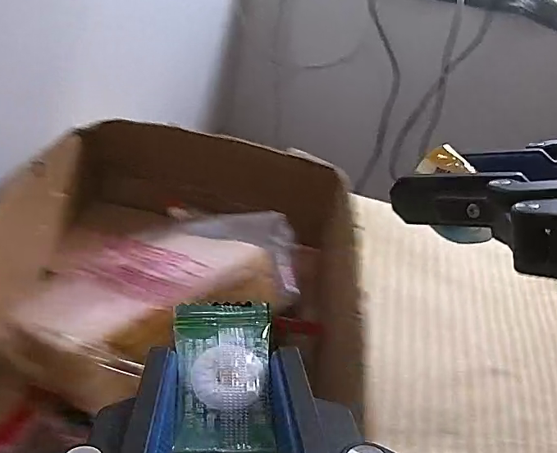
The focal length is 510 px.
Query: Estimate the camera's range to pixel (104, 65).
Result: Roughly 32.7 cm
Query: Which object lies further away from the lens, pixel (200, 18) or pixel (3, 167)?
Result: Pixel (200, 18)
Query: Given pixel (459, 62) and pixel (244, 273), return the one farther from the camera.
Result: Pixel (459, 62)
